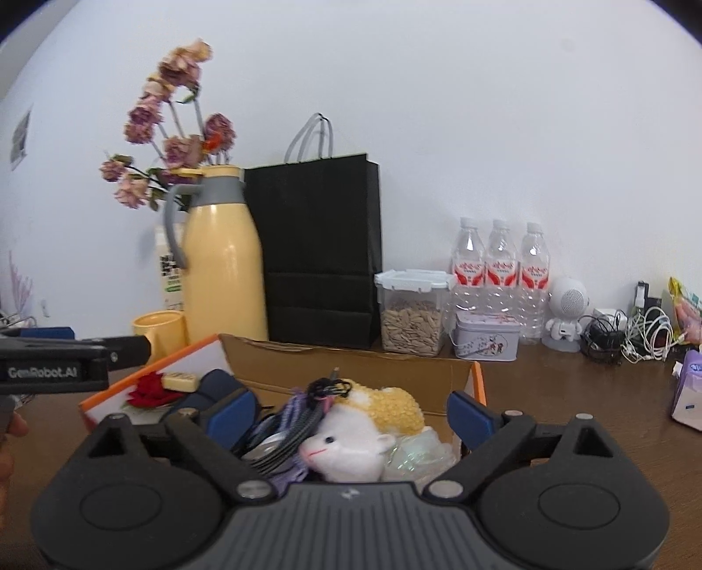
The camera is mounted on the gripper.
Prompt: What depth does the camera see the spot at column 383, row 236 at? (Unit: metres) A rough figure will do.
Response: 0.62

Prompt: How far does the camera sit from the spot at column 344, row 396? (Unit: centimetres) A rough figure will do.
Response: 26

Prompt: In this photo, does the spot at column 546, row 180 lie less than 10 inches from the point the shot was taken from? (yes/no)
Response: No

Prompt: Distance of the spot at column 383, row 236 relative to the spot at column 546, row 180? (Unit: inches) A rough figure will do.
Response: 14

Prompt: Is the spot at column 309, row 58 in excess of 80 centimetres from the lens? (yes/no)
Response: No

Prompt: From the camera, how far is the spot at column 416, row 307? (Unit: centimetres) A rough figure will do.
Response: 50

